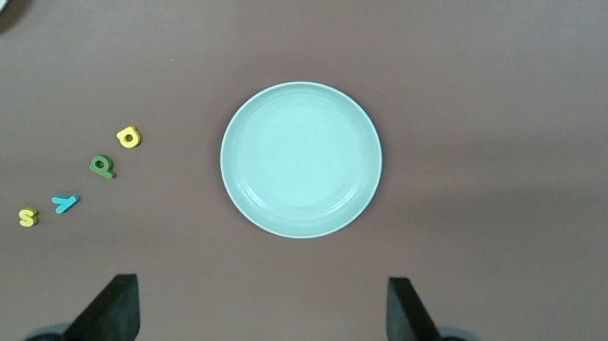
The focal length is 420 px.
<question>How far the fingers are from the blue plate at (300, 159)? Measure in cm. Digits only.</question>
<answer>38.0</answer>
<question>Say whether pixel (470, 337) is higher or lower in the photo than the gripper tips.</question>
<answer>lower</answer>
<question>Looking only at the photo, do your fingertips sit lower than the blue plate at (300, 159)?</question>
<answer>yes</answer>
